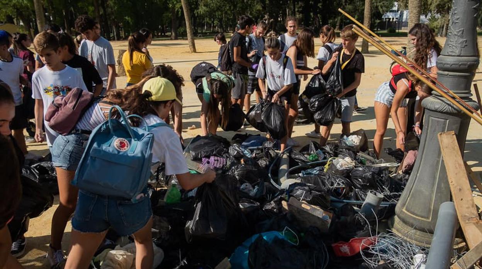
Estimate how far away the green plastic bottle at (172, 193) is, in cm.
366.4
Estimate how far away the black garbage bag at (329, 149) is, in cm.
518.8
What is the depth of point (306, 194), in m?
3.537
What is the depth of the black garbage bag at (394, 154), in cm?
520.7
